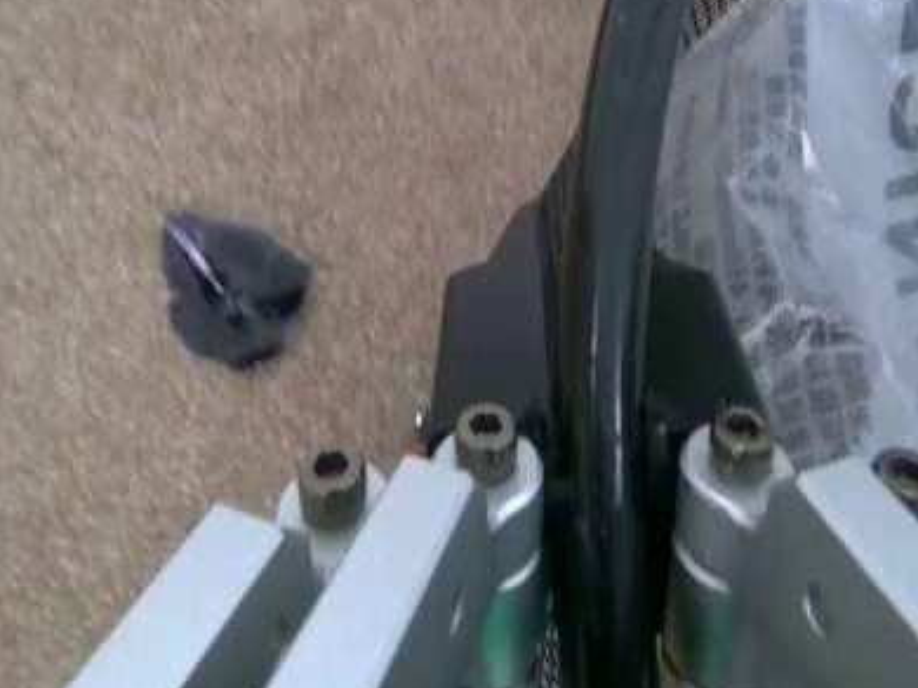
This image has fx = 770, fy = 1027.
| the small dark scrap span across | 5.7cm |
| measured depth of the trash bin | 10.2cm |
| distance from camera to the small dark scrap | 32.9cm |
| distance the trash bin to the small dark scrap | 26.4cm |
